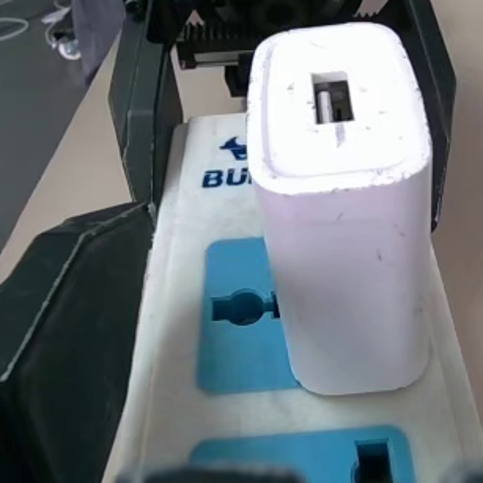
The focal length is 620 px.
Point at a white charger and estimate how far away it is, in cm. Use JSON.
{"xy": [339, 137], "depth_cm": 8.7}
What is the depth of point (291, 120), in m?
0.09
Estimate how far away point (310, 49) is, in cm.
10.9
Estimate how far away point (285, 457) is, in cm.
9.9
